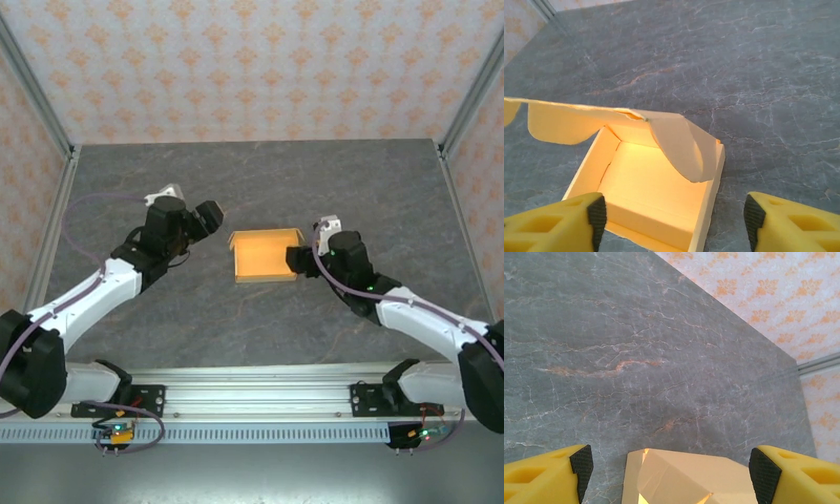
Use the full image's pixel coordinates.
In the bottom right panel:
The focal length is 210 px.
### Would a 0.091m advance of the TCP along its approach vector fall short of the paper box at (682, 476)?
no

